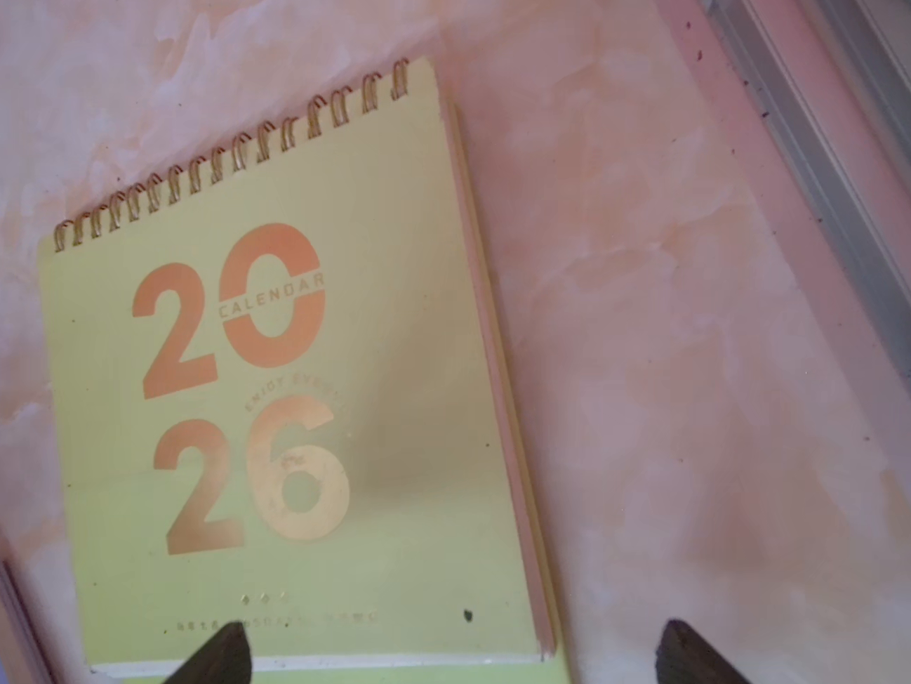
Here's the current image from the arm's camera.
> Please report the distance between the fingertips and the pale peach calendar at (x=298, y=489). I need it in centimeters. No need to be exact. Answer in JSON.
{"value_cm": 6}
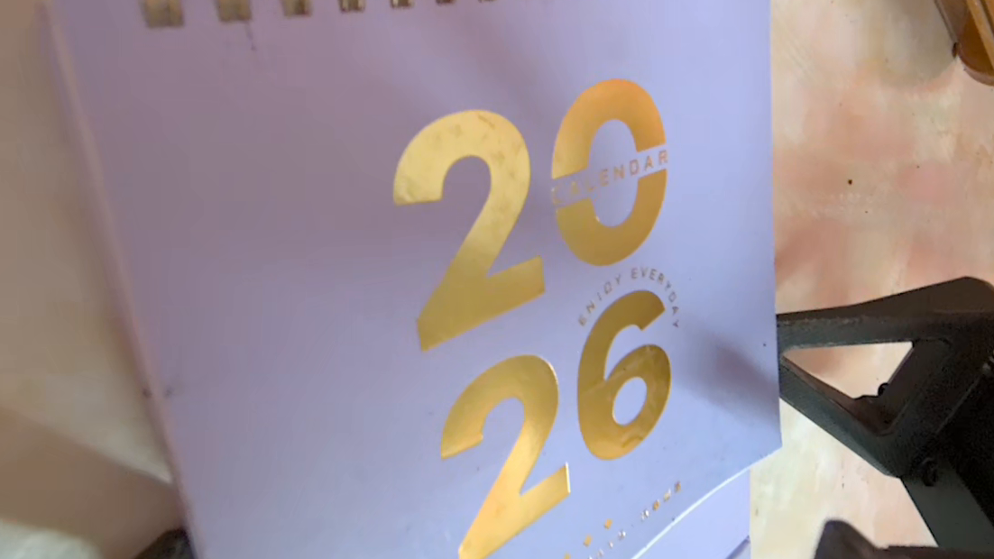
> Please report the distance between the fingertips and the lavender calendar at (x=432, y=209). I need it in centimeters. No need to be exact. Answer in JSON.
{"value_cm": 5}
